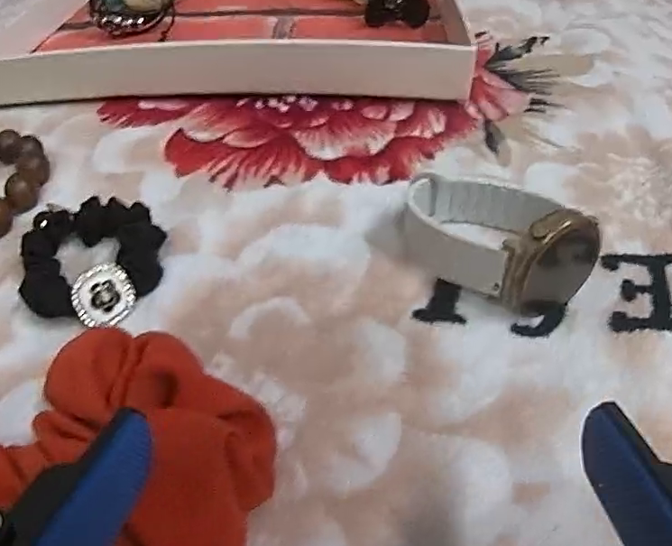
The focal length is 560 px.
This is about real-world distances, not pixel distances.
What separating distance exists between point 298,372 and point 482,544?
8.0 cm

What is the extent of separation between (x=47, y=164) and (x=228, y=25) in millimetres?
193

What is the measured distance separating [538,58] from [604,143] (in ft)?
0.367

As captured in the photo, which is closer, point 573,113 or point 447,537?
point 447,537

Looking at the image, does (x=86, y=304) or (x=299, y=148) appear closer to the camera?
(x=86, y=304)

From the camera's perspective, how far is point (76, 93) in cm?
30.9

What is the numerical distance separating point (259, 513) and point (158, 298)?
0.097 metres

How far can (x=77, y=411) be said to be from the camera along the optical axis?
132 mm

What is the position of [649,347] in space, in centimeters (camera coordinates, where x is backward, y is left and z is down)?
(-18.0, -11.5, 2.9)

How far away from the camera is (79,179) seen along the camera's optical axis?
264 mm

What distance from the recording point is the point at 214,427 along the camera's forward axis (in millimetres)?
126

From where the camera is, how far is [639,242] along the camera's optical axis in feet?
0.732

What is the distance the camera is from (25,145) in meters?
0.264

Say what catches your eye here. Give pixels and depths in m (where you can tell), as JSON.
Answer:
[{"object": "black scrunchie", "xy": [93, 257]}, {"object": "white tray", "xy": [219, 78], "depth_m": 0.302}, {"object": "white-strap watch", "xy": [508, 239]}, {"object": "orange scrunchie", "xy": [156, 514], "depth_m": 0.112}]

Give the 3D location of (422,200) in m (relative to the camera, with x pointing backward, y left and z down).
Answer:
(-0.227, -0.036, -0.030)

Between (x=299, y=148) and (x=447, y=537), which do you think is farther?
(x=299, y=148)

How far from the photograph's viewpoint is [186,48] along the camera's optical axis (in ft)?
0.939

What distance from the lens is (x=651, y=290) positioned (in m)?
0.202
